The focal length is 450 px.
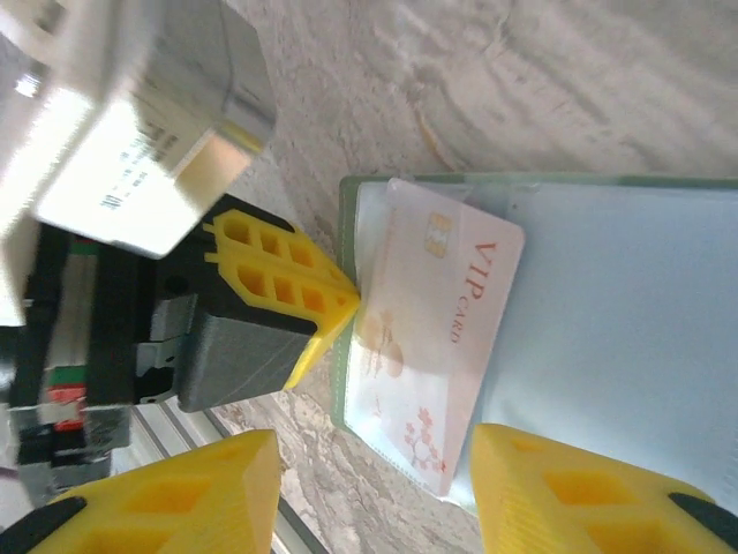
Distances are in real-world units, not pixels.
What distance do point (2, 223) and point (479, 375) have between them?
0.11 m

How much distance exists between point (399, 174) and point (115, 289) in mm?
100

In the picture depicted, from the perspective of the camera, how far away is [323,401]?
0.649 ft

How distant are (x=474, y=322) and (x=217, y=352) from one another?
73 mm

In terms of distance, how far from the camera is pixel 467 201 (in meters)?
0.13

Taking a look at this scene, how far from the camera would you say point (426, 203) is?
13.4cm

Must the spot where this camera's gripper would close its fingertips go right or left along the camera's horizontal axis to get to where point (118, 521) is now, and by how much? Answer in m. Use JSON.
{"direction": "left", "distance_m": 0.035}

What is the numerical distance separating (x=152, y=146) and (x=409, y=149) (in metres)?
0.10

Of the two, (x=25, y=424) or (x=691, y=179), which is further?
(x=691, y=179)

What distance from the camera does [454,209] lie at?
0.412ft

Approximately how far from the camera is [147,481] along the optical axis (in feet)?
0.23

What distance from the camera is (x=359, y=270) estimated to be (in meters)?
0.17

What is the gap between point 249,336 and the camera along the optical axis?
0.13m

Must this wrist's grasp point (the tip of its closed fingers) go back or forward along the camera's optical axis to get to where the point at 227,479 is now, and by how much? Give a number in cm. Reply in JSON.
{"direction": "back", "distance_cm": 2.4}

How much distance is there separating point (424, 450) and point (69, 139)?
12.3 centimetres

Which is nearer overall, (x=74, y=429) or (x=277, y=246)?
(x=74, y=429)

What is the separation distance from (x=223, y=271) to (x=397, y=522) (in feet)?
0.41

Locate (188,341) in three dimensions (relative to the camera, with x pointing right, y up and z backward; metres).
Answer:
(-0.052, -0.018, -0.128)

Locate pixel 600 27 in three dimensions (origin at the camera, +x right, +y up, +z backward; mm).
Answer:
(62, 68, -121)

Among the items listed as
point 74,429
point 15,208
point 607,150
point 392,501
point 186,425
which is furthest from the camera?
point 186,425

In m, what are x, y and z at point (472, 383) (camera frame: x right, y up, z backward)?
(0.029, -0.030, -0.127)

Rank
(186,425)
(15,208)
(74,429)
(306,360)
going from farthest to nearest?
(186,425) > (306,360) > (74,429) > (15,208)

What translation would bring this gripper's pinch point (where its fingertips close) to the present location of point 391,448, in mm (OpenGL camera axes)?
(6, -24, -62)

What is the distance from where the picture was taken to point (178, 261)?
0.12 m

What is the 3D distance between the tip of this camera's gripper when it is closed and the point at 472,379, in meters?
0.04

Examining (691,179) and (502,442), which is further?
(691,179)

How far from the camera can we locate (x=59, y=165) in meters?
0.07
